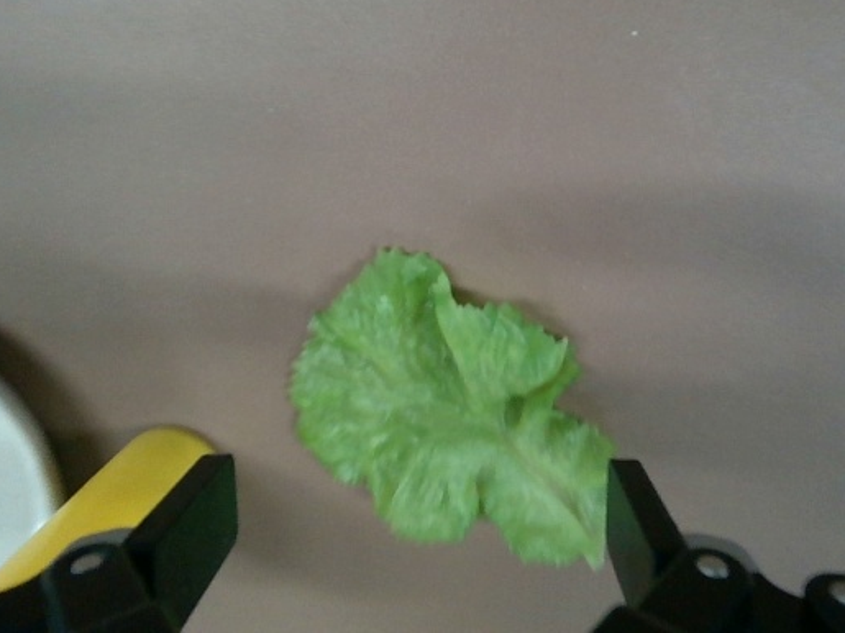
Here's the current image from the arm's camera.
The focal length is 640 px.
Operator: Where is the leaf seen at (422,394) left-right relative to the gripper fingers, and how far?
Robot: Approximately 8 millimetres to the left.
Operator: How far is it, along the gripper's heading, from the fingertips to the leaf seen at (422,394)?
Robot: About 103 millimetres along the axis.
